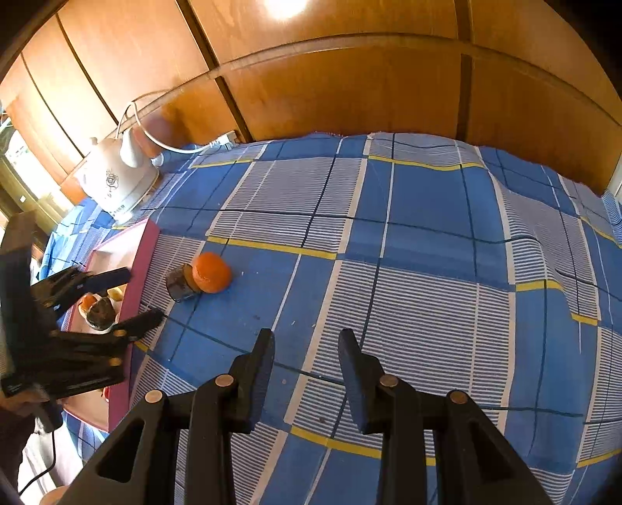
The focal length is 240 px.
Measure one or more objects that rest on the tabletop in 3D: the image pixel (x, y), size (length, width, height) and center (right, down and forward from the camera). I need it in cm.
orange fruit: [211, 274], [3.6, 3.2, 3.4], [-9.7, 2.2, 22.6] cm

